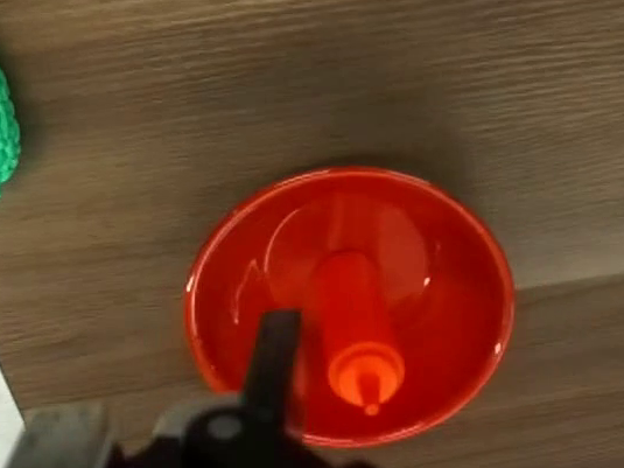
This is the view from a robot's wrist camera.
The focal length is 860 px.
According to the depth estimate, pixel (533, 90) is 41.0 cm from the camera.
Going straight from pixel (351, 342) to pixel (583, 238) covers 15.2 cm.
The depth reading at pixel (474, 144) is 42.2 cm.
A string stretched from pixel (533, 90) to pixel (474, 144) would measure 3.9 cm.
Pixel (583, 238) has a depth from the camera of 44.6 cm.
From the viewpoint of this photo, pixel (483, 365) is 42.6 cm away.
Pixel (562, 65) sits 40.3 cm from the camera.
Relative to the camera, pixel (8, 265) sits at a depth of 45.4 cm.
